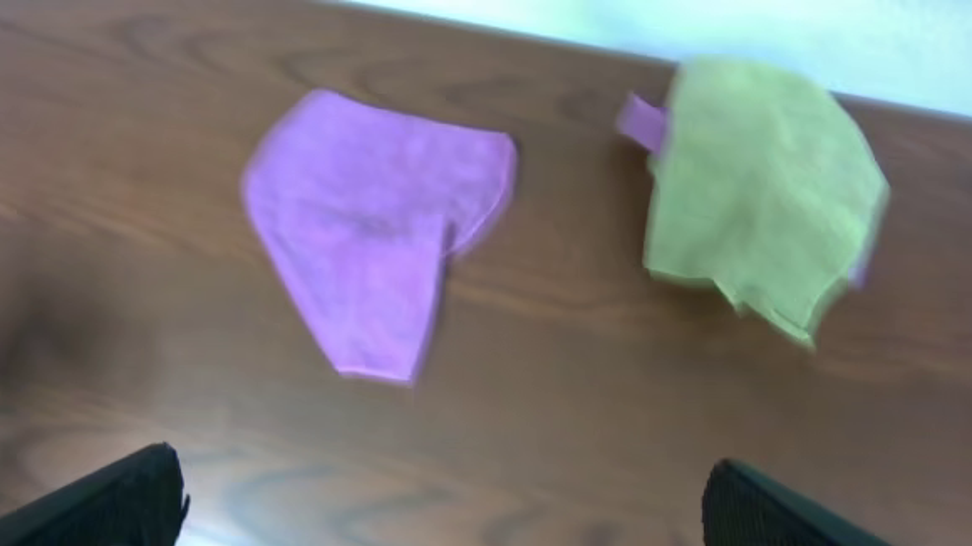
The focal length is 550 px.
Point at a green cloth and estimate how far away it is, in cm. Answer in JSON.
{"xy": [771, 186], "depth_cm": 52.9}
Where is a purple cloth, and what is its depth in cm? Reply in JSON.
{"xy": [381, 185], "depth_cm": 58.4}
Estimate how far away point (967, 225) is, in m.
0.604
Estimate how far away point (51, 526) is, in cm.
6.5
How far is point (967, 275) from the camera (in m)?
0.585
